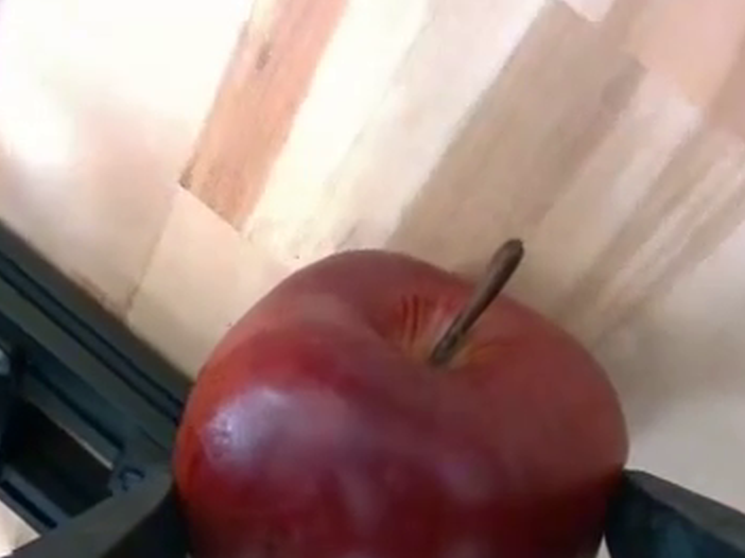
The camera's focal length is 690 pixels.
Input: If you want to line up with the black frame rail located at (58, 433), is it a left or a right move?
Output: left
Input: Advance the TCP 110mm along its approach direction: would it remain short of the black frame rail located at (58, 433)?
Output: Nope.
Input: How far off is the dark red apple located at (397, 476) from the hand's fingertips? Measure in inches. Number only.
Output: 1.0
